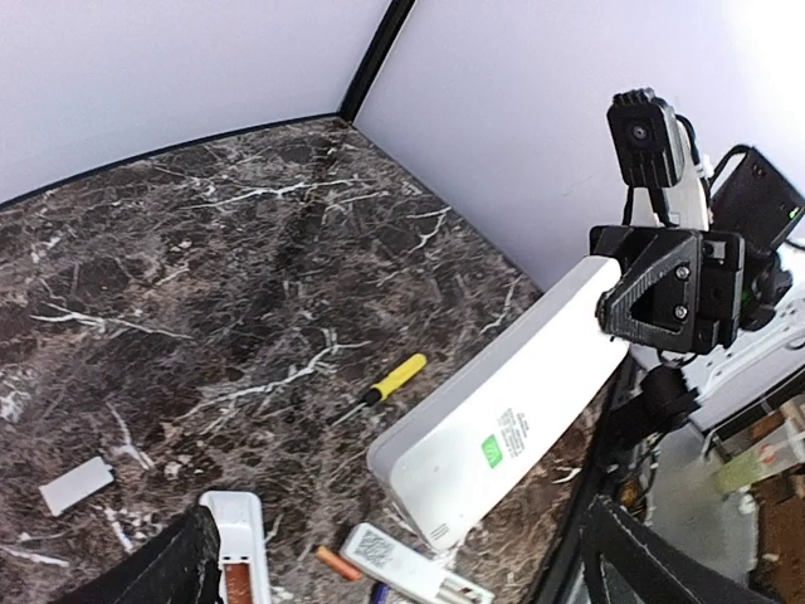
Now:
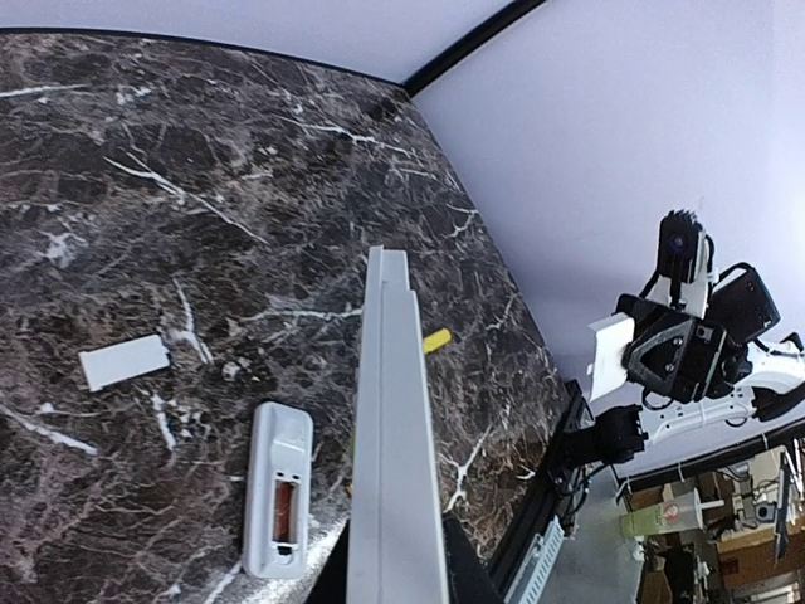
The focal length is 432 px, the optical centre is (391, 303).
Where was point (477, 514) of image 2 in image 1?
[501, 540]
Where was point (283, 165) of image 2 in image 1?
[199, 254]
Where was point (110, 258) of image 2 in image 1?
[50, 402]
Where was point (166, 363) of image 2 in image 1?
[111, 478]
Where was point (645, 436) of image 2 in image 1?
[695, 391]
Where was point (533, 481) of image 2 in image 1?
[579, 478]
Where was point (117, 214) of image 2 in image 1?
[49, 362]
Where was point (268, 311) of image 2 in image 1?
[202, 403]
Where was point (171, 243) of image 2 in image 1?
[99, 371]
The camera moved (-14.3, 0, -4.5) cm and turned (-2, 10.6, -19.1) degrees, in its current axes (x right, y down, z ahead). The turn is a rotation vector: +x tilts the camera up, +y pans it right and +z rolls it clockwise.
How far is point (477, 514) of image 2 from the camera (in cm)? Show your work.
In image 1: (501, 540)
Lens distortion: too large to triangulate
Depth: about 45.4 cm
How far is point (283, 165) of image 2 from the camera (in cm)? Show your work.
In image 1: (199, 254)
Lens distortion: too large to triangulate
Depth: about 44.9 cm
